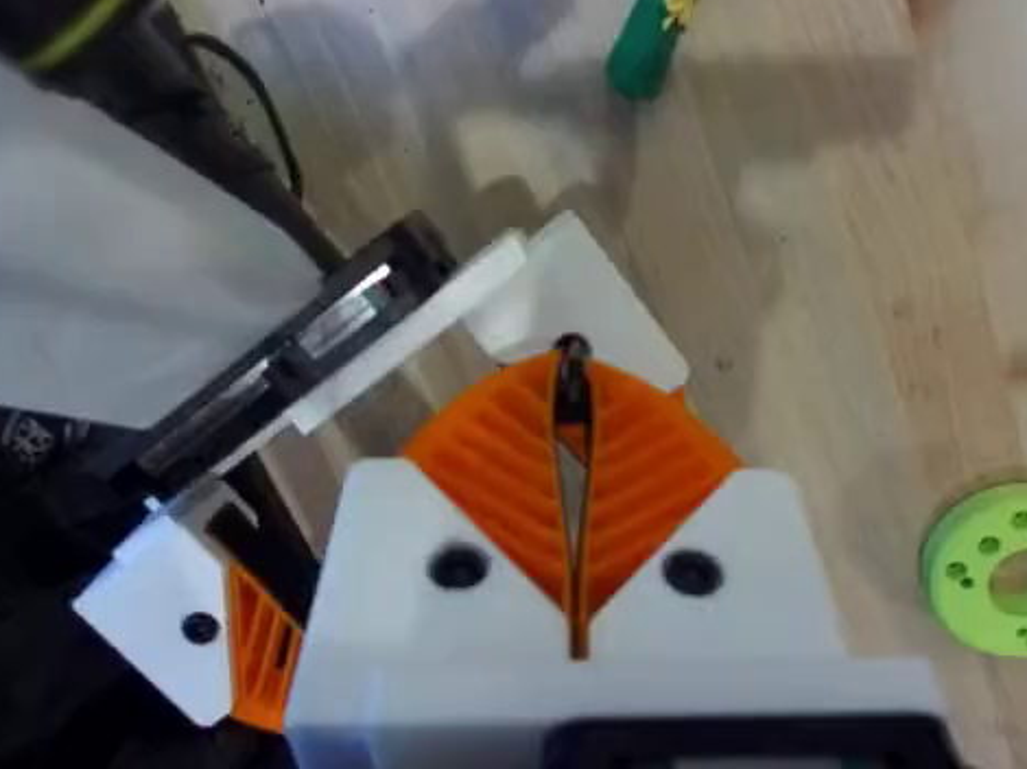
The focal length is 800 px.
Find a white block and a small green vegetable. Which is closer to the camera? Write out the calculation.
White block: pixel (525, 289), depth ≈ 20.6 cm
Small green vegetable: pixel (643, 44), depth ≈ 32.4 cm
Depths: 20.6 < 32.4
Closer: white block
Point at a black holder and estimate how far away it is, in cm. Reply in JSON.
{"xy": [293, 357], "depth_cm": 19.1}
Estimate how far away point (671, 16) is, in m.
0.322
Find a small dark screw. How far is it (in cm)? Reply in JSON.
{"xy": [571, 376], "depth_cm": 16.3}
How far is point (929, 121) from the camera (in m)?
0.341
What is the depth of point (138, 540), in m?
0.217
